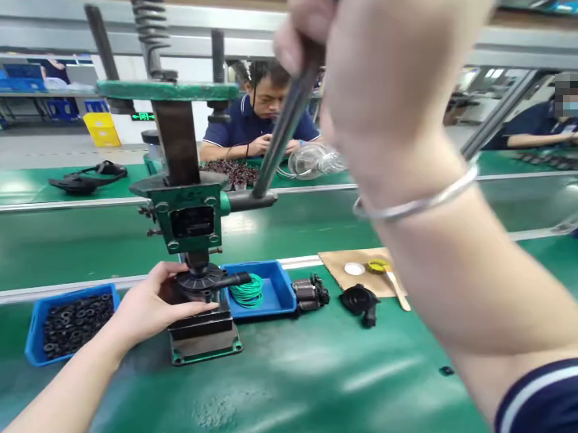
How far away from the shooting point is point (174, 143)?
161 mm

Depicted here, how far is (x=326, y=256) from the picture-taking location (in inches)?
24.38

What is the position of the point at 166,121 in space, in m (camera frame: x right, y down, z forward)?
(-0.075, -0.077, 0.153)

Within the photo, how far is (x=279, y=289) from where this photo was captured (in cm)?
46.7

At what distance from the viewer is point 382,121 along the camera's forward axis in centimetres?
12.3

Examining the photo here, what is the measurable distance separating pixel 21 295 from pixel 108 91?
0.555 metres

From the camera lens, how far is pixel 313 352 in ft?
1.259

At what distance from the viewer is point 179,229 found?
20.5 centimetres

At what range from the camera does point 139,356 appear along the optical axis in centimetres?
32.4

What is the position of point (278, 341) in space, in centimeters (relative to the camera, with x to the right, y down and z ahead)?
(-1.5, 27.9, 39.3)

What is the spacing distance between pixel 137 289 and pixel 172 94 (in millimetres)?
246

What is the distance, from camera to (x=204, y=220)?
212 mm

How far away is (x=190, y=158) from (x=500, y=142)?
273.3 centimetres

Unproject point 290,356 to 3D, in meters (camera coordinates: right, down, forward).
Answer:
(0.004, 0.295, 0.369)

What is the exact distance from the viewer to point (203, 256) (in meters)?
0.251
